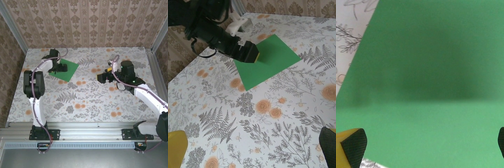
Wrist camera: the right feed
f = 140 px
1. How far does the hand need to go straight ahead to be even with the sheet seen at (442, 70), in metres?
0.044 metres
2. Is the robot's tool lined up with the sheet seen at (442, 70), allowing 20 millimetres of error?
No
